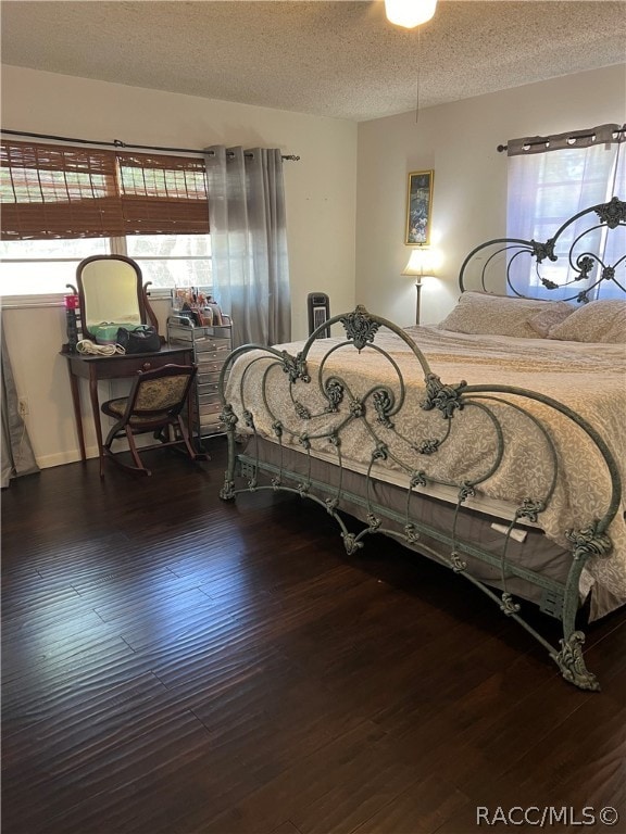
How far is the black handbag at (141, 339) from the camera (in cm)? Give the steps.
Opposite edges: (116, 341), (161, 338)
Real span ~ 29.6 cm
Span in pixels = sqrt((161 - 116)**2 + (341 - 338)**2) = 45 px
Focal length ~ 590 px
Depth = focal length * real span / span in pixels = 590 * 29.6 / 45 = 388.1 cm
